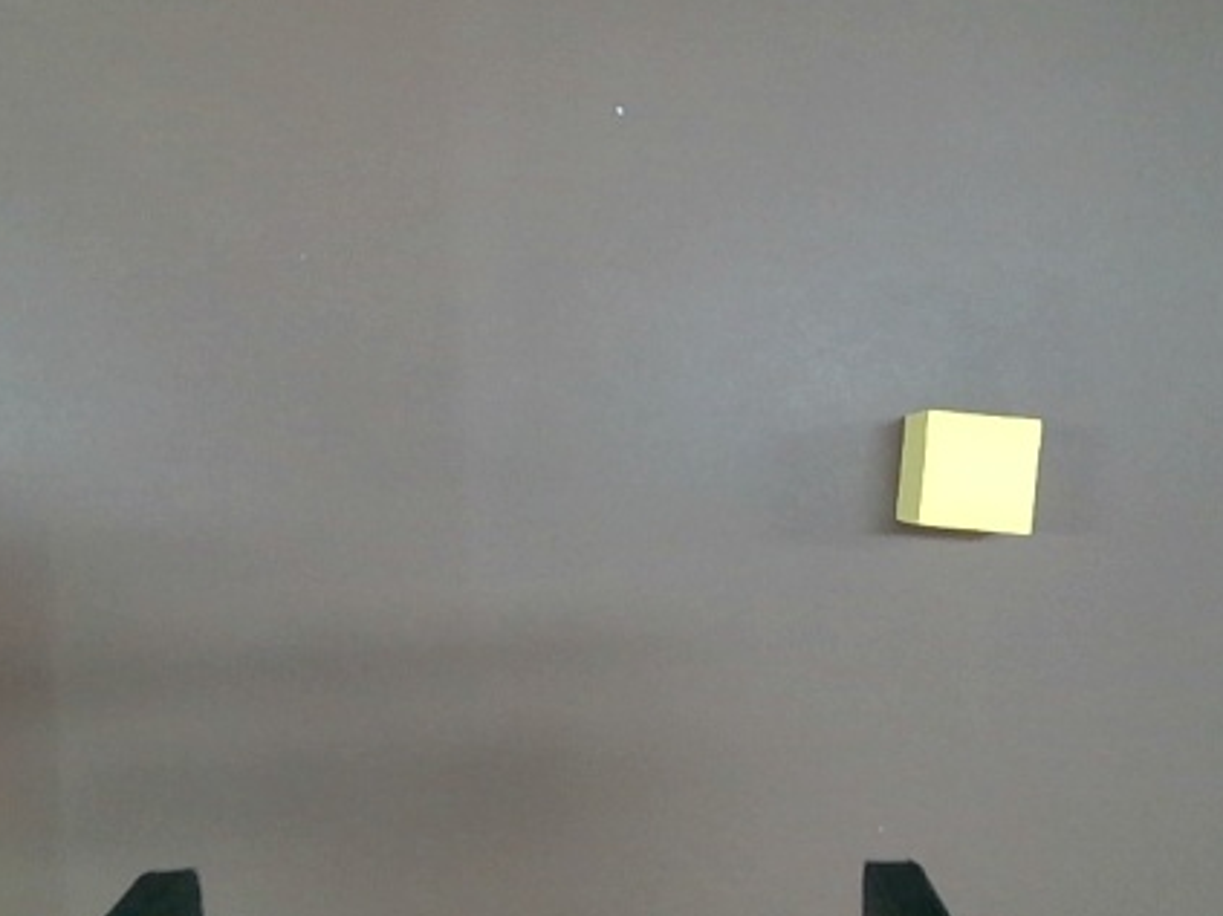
the spare yellow cube seen at (970, 475), width
(in cm) A rough figure will do. Return JSON.
Answer: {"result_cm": 7}
I'd like the distance from the camera to the spare yellow cube seen at (970, 475). (in cm) A rough figure will do. Return JSON.
Answer: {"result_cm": 60}
